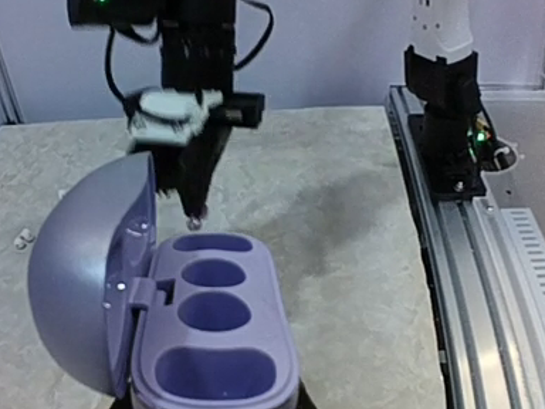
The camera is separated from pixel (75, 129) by 767 mm.
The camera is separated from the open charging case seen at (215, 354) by 75 mm.
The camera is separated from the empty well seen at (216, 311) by 90 mm.
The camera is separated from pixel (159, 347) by 74 mm.
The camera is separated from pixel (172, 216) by 558 mm.
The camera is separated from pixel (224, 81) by 348 mm.
